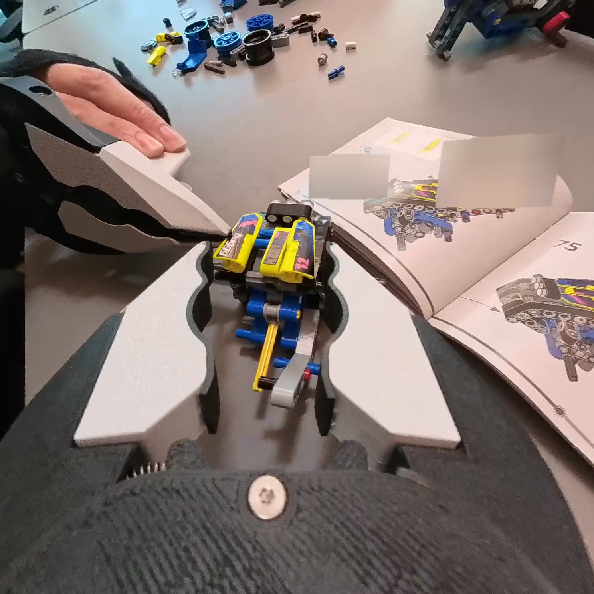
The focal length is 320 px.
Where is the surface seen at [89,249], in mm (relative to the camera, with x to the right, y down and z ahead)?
(-124, -29, 177)

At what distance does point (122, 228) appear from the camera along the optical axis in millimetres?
154

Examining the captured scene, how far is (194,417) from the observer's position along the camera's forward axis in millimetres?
71

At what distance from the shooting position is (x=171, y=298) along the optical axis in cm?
9.4

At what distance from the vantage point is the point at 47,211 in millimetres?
165

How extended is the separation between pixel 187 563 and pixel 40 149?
0.175 m

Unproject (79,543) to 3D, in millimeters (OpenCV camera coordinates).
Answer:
(-31, 34, 45)

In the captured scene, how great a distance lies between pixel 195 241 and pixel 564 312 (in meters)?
0.166

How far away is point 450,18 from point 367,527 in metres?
0.351

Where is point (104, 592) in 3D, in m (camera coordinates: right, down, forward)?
(-0.025, 0.037, 0.041)

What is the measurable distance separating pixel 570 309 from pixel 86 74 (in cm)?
25.5

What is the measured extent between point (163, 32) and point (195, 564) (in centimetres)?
52.9

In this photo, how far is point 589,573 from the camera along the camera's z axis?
5.3 cm

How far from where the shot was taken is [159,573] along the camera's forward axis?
4.4 centimetres

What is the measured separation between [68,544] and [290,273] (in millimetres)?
105

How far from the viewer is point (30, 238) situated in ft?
0.809

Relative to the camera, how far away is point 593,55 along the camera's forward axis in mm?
241

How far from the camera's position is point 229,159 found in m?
0.254
